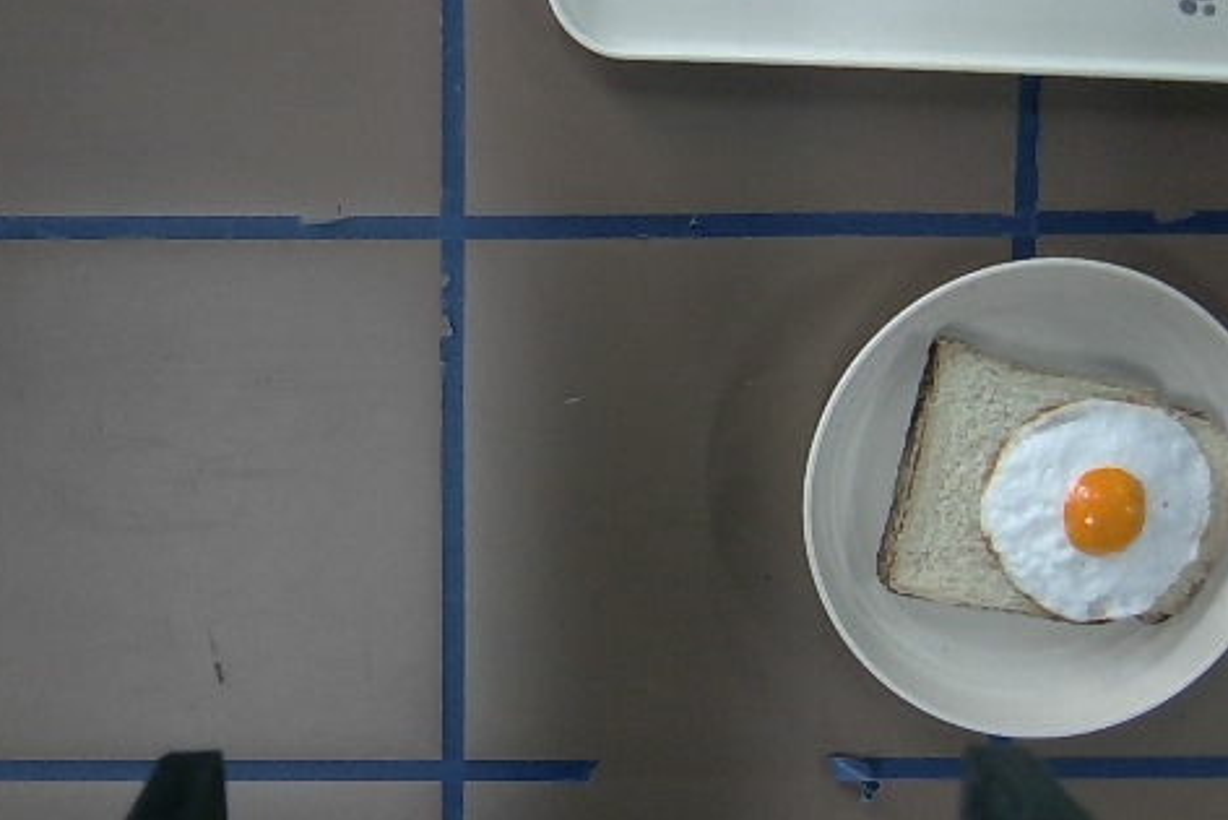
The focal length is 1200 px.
The physical width of the fried egg comes out to 0.094 m.
The distance from the camera to the fried egg is 0.488 m.
